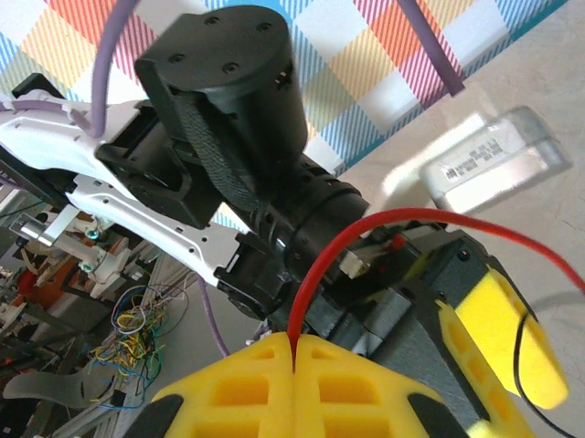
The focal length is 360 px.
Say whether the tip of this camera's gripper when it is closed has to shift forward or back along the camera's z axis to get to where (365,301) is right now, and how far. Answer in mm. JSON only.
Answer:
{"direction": "forward", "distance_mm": 50}

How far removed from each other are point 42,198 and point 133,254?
0.954 meters

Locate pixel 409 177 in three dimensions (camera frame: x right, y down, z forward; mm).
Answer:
(50, -18, 147)

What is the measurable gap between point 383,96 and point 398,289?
59.1 cm

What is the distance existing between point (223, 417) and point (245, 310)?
0.364m

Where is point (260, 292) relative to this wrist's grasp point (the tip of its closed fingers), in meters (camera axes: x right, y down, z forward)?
(-0.032, 0.045, 0.304)

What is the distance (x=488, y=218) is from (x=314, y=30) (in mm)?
399

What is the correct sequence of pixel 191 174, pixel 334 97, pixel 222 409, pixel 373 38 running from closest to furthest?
pixel 222 409 → pixel 191 174 → pixel 373 38 → pixel 334 97

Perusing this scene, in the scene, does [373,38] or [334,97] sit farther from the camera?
[334,97]

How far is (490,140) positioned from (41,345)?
4.201 metres

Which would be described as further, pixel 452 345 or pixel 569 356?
pixel 569 356

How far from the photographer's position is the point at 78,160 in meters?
0.281

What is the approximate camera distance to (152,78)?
0.156 meters

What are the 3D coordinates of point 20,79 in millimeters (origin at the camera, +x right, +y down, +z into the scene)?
(-447, -235, 594)

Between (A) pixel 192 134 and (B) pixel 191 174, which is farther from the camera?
(B) pixel 191 174

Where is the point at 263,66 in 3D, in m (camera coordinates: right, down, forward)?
(-0.009, -0.059, 0.136)

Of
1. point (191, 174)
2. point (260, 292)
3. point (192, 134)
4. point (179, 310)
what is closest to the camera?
point (192, 134)

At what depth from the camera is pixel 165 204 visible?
22.6 cm

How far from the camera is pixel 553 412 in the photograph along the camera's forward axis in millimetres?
252

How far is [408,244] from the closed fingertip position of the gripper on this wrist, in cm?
8.6

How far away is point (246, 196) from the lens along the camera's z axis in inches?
7.37

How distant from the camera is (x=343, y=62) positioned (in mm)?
607

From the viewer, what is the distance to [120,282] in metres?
1.267

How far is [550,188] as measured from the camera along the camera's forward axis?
36.1 cm

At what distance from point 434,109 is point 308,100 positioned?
0.214m

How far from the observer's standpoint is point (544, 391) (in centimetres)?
16.4

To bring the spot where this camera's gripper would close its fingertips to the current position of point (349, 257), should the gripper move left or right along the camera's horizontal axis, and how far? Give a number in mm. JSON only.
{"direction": "right", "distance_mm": 23}
